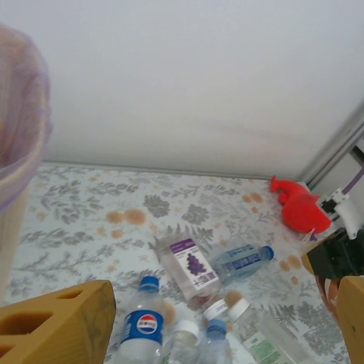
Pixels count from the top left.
**Before grasping, in my camera's picture, do I need to go up or down to point straight at the Pepsi bottle at x=145, y=322?**
down

**To center the gripper on the Pepsi bottle at x=145, y=322, go left or right?**
left

**How far would the fingers have to move in a straight line to touch the purple-labelled bottle at x=189, y=265?**
440 mm

**Along the gripper's pointing direction, would the Pepsi bottle at x=145, y=322 lie beyond a 500 mm advance?**
no

